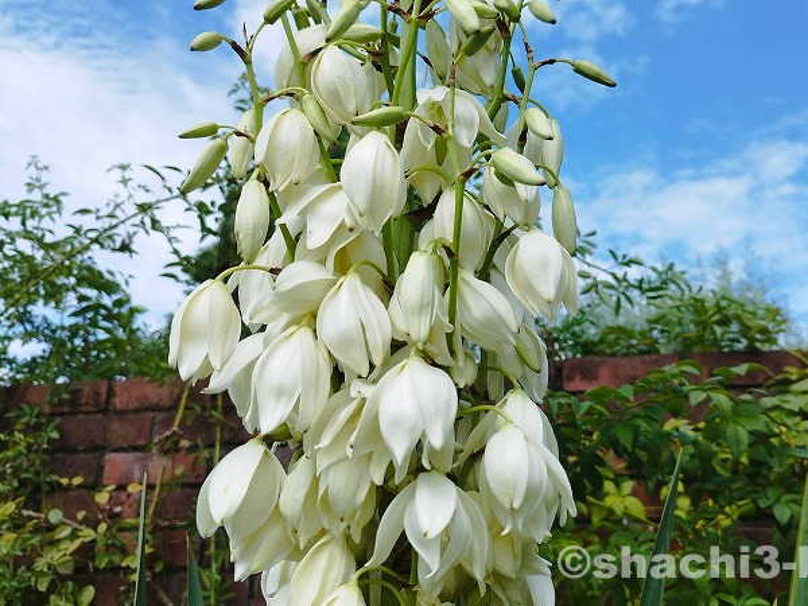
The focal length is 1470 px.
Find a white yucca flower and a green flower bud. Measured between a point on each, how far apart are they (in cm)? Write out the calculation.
White yucca flower: pixel (204, 331), depth ~ 68.1 cm
Green flower bud: pixel (564, 218), depth ~ 70.9 cm
Difference in the image plane ~ 17.7 cm
Depth difference = 70.9 - 68.1 = 2.8 cm
Straight-line distance = sqrt(difference in the image plane**2 + depth difference**2) = sqrt(17.7**2 + 2.8**2) = 17.9 cm
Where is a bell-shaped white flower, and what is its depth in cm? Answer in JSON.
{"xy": [411, 414], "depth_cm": 61.6}
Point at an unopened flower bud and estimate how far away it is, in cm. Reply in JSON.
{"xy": [251, 218], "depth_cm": 69.0}
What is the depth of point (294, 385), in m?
0.640
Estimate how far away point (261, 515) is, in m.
0.665
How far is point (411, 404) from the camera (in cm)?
61.9
